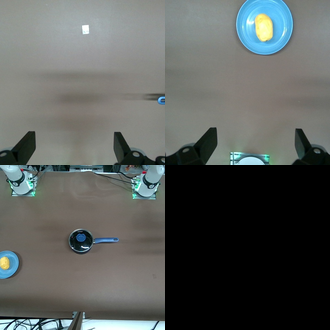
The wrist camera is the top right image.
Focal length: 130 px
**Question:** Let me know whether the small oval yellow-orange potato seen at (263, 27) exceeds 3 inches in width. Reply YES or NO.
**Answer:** NO

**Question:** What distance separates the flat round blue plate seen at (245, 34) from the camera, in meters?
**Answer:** 0.488 meters

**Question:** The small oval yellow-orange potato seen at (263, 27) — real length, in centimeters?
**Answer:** 8.9 centimeters

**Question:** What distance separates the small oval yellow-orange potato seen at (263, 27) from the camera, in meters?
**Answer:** 0.441 meters

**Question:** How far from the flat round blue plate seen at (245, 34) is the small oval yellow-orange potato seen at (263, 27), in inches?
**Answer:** 3.2 inches

